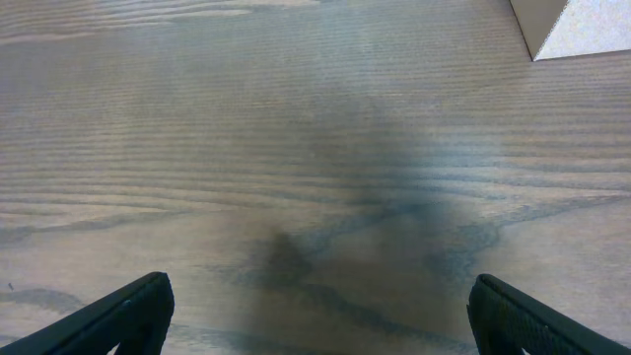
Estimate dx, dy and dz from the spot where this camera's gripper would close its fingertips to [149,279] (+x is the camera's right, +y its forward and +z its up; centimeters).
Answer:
(-4.5, -0.8, 0.6)

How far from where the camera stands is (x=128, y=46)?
11.02 inches

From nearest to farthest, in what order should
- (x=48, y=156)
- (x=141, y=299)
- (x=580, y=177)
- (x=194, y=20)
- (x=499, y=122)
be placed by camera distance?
1. (x=141, y=299)
2. (x=580, y=177)
3. (x=499, y=122)
4. (x=48, y=156)
5. (x=194, y=20)

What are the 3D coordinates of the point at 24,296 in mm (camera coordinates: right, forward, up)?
(-183, 197, -74)

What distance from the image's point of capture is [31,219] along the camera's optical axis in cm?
22.0

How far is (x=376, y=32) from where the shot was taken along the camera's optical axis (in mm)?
239

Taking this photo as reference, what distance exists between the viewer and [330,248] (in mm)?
179

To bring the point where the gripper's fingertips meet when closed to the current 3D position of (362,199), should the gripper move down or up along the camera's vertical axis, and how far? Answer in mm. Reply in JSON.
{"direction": "up", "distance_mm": 21}

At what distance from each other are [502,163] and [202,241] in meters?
0.18

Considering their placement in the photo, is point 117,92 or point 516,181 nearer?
point 516,181

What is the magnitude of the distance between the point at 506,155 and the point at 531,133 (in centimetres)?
2.2

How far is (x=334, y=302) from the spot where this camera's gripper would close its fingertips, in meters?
0.08

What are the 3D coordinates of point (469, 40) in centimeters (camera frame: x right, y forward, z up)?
(10.6, 22.3, 9.6)

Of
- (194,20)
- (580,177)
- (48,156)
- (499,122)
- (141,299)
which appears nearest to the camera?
(141,299)

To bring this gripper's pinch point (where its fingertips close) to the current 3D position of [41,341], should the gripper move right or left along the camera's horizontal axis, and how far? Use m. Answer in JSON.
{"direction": "left", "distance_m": 0.049}

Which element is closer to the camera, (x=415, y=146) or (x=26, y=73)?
(x=415, y=146)

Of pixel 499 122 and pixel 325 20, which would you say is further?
pixel 325 20

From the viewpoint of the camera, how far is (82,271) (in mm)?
197

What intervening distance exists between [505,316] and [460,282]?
0.09 meters

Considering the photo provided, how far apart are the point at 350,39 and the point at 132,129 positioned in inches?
6.98

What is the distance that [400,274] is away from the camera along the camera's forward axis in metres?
0.17

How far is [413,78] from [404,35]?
0.04 meters

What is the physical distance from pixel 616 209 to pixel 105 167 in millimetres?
315

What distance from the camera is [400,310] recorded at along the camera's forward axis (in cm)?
16.1

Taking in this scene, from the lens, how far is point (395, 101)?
212mm

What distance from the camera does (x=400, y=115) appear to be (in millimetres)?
207

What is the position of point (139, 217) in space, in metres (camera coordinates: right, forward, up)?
(-0.116, 0.207, -0.026)
